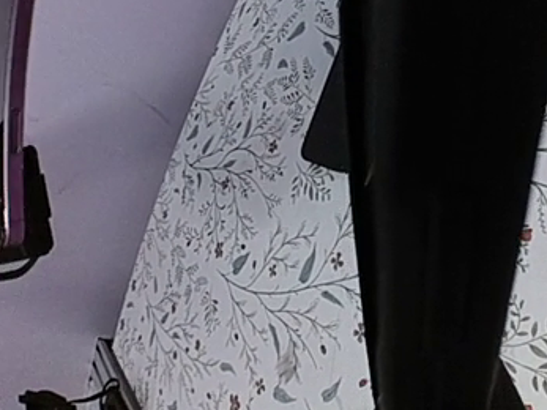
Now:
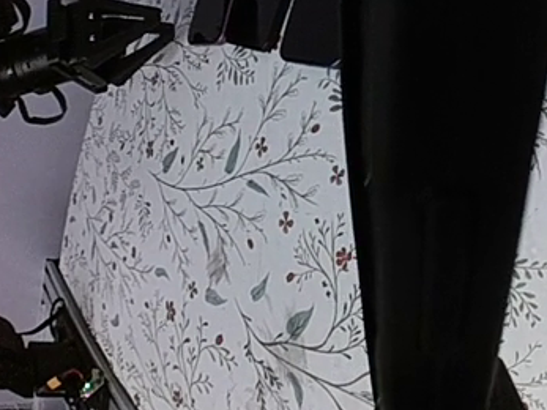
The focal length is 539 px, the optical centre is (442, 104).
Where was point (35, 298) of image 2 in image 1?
[83, 374]
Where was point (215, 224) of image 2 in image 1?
[287, 328]
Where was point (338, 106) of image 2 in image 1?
hidden
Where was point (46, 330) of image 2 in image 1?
[93, 404]
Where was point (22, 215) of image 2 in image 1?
[78, 294]
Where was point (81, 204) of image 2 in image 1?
[140, 291]
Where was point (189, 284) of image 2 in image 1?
[257, 381]
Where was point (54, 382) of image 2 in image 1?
out of view
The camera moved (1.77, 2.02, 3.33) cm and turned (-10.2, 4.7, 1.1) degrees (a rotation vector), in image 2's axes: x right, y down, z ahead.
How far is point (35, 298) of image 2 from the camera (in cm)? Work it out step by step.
Same point in image 1: (83, 374)
Lens distortion: too large to triangulate
Depth by eye: about 63.1 cm
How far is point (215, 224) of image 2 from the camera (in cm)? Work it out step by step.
Same point in image 1: (287, 328)
Lens distortion: too large to triangulate
Depth by eye: about 38.1 cm
